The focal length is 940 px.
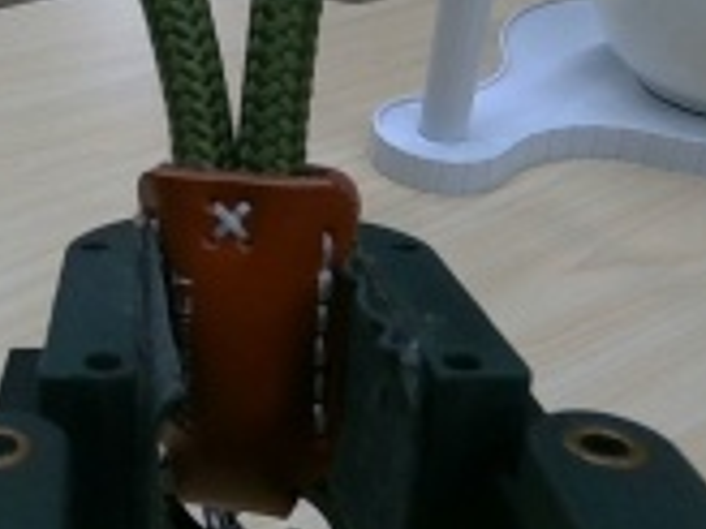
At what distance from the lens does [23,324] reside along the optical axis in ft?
0.994

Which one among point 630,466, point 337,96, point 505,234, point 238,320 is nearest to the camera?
point 630,466

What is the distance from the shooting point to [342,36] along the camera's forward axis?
516mm

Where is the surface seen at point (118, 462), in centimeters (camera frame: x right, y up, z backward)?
(-1.8, -1.6, -7.2)

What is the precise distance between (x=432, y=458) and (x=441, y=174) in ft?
1.041

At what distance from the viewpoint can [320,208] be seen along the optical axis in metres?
0.093

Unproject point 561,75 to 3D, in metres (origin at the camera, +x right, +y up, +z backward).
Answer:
(0.094, 0.089, -0.458)

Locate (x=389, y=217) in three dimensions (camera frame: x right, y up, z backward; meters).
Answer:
(0.013, 0.019, -0.376)

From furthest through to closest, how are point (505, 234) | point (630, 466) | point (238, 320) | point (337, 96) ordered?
point (337, 96)
point (505, 234)
point (238, 320)
point (630, 466)

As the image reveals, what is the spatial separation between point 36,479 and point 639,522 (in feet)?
0.132

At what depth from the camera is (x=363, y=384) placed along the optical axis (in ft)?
0.291

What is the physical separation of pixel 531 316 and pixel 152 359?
0.272 m

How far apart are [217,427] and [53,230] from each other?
27.2cm

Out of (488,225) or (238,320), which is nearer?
(238,320)

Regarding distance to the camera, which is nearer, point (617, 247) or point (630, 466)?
point (630, 466)

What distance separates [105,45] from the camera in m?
0.484

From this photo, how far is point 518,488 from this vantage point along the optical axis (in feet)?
0.248

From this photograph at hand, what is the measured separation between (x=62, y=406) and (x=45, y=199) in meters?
0.314

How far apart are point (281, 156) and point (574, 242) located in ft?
0.971

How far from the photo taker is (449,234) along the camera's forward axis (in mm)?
373

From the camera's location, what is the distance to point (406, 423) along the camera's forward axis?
0.260 ft

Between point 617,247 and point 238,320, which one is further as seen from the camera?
point 617,247

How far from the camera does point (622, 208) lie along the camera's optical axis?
0.400 meters
